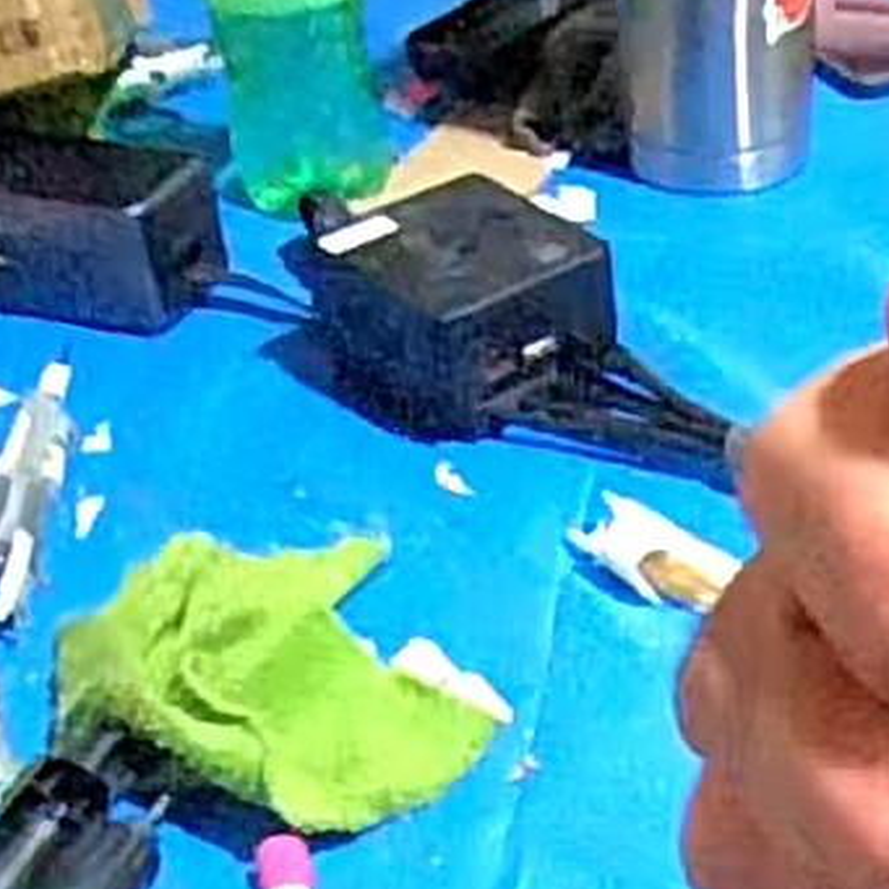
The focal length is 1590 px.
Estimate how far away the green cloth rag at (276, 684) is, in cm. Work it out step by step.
Edges: (55, 722), (497, 722)
Real size ≈ 11.6 cm
Size in pixels = 497 - 55 = 442 px
Distance from the camera = focal length × real size / size in pixels = 1590 × 11.6 / 442 = 41.7 cm
